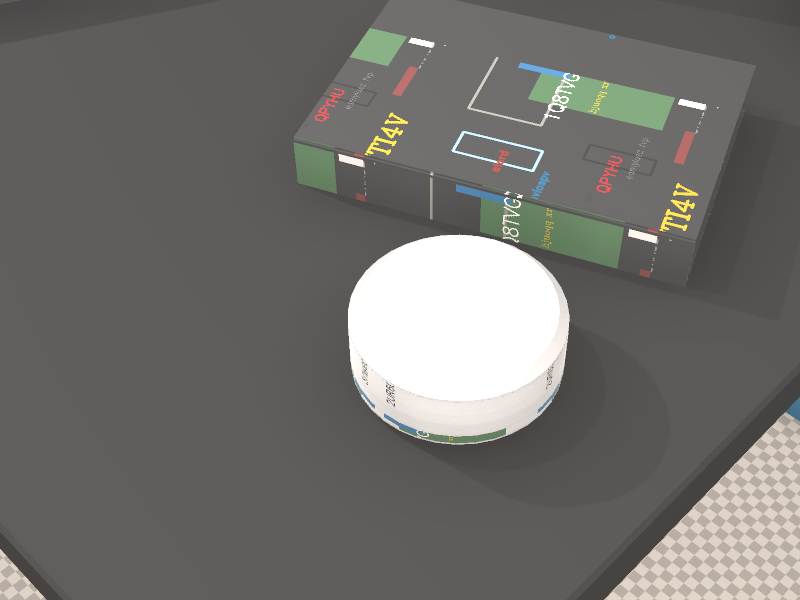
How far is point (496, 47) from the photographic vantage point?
1.953 feet

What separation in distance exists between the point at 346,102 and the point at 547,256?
0.386 ft

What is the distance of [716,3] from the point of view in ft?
2.176

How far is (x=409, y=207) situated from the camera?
0.557 metres

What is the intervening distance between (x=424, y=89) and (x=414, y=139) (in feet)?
0.116

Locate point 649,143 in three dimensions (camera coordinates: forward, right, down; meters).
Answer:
(0.547, 0.110, -0.069)

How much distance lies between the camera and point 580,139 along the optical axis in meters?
0.549

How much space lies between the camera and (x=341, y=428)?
0.480m

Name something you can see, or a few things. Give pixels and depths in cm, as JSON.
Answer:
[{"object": "can", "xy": [458, 338], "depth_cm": 46.4}]

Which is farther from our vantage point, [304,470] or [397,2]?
[397,2]

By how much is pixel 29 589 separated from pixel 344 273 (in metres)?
0.900

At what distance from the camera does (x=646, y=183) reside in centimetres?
52.9

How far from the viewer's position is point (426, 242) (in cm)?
49.8

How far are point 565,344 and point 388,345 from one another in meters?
0.067

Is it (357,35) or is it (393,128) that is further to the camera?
(357,35)

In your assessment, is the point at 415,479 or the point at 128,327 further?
the point at 128,327

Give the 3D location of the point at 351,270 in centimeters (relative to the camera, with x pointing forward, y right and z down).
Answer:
(53.6, -2.1, -1.3)

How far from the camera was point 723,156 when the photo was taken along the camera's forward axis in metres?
0.540
